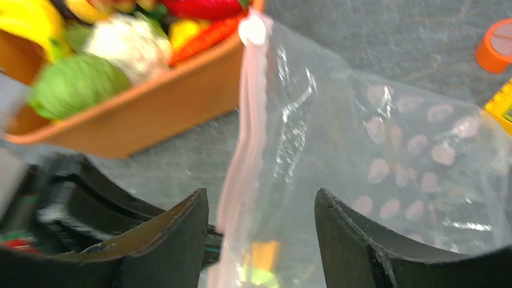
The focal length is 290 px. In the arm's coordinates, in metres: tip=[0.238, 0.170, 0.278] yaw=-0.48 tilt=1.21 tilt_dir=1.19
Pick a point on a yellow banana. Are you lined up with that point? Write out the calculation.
Yellow banana: at (29, 18)
Spot straight below the gripper: (312, 230)
Offset right in the image ≈ -0.346 m
Offset up in the image ≈ 0.270 m
Image right, in the arm's axes = (cos(yaw), sin(yaw)) = (cos(-0.48), sin(-0.48)) = (0.887, -0.462)
Image up, in the arm's axes = (-sin(yaw), cos(yaw)) = (0.462, 0.887)
Move = offset right × image right + offset up × image up = -0.346 × (0.887, -0.462) + 0.270 × (0.462, 0.887) = (-0.182, 0.399) m
Goal = tip + move = (0.238, 0.170) + (-0.182, 0.399) = (0.056, 0.569) m
Distance to move = √((-0.182)² + 0.399²) = 0.439 m
Lined up (within 0.02 m)? 0.439 ≥ 0.02, so no
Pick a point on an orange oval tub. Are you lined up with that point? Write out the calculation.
Orange oval tub: at (191, 95)
Spot straight below the gripper: (312, 230)
Offset right in the image ≈ -0.132 m
Offset up in the image ≈ 0.160 m
Image right, in the arm's axes = (cos(yaw), sin(yaw)) = (cos(-0.48), sin(-0.48)) = (0.887, -0.462)
Image up, in the arm's axes = (-sin(yaw), cos(yaw)) = (0.462, 0.887)
Move = offset right × image right + offset up × image up = -0.132 × (0.887, -0.462) + 0.160 × (0.462, 0.887) = (-0.043, 0.203) m
Goal = tip + move = (0.238, 0.170) + (-0.043, 0.203) = (0.195, 0.373) m
Distance to move = √((-0.043)² + 0.203²) = 0.208 m
Lined up (within 0.02 m)? 0.208 ≥ 0.02, so no
